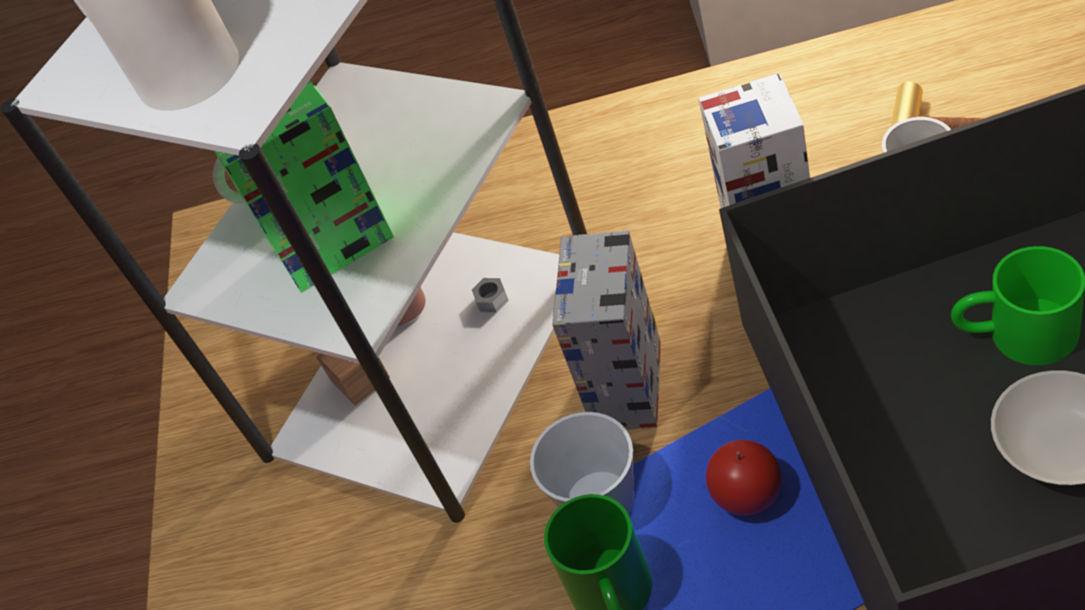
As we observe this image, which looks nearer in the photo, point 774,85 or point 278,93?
point 278,93

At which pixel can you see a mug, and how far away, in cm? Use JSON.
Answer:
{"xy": [1033, 291], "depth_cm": 125.5}

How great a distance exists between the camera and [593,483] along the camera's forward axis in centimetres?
125.3

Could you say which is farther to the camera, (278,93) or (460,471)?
(460,471)

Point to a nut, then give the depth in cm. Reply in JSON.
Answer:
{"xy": [492, 301], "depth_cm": 139.5}

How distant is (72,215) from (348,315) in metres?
2.16

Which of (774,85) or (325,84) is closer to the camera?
(774,85)

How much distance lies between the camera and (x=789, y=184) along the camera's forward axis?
1.25m

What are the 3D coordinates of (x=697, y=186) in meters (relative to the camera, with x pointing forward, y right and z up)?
(1.459, 0.165, 0.127)

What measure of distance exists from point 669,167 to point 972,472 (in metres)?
0.49

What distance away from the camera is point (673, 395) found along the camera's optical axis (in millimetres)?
1300

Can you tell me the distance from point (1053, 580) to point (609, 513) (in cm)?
35.6

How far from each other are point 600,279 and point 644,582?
26.1 centimetres

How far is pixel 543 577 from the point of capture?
121.3 cm

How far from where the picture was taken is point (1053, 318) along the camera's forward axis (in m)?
1.17

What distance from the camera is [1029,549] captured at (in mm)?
1120

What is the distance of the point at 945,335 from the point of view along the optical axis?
1.27 m

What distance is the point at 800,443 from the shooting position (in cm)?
118.5

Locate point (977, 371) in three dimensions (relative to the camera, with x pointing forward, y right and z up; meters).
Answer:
(1.234, 0.392, -0.060)
